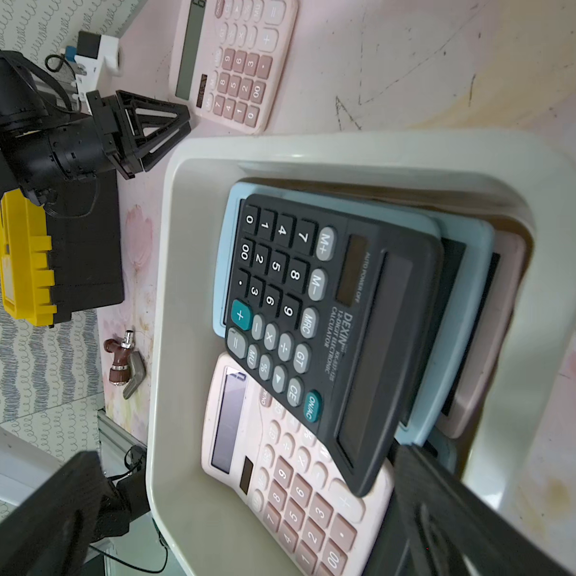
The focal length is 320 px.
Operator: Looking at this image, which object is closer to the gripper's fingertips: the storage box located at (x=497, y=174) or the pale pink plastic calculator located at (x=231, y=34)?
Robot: the storage box
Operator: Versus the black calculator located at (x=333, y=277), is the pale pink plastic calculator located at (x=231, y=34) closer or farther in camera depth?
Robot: farther
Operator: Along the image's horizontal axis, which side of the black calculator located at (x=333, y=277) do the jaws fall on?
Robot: left
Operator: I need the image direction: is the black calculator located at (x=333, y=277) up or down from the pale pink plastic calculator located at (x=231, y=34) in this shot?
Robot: down
